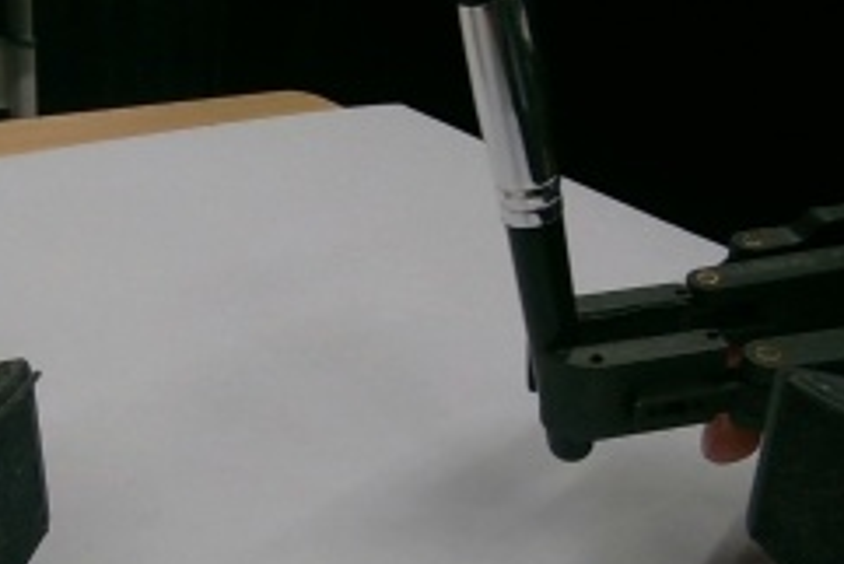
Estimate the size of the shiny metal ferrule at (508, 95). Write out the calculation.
Physical size ≈ 4.3 cm
Edge pixels: (493, 0), (529, 225)
Apparent size = √((529 - 493)² + (225 - 0)²) = 228 px
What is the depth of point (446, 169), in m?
0.499
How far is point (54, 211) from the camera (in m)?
0.348
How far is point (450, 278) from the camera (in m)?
0.367
